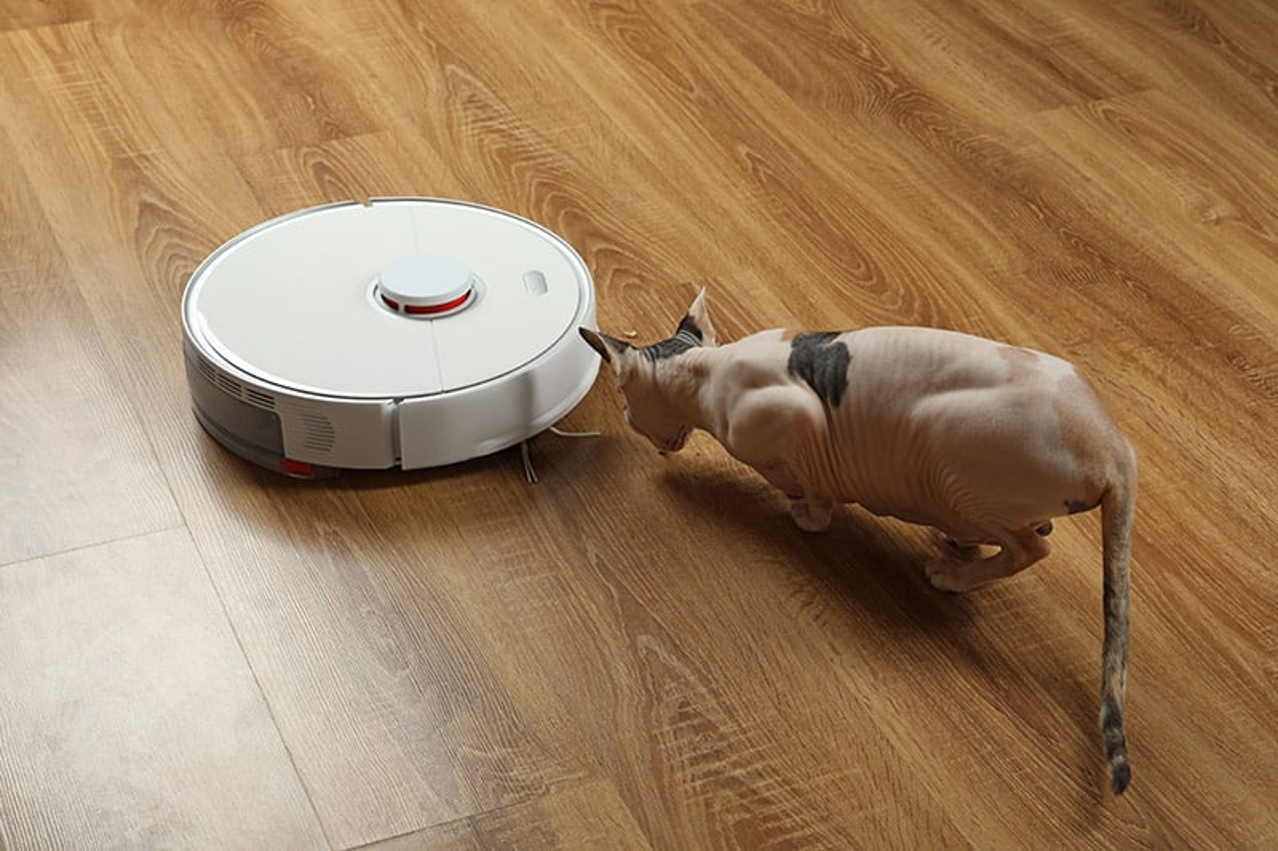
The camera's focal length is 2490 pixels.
Query: Camera distance of the spot at (144, 526)? Answer in m. No need to be exact. Answer in JSON.
Result: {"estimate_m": 2.1}
Query: Tell me how far into the scene the sphynx cat sits, measured from the camera. Answer in m. No need to be exact. Answer in JSON.
Result: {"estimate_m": 1.9}
Query: Would you say the robot vacuum @ (387, 336) sits under 1 m away from the camera? Answer in JSON.
Result: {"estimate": false}
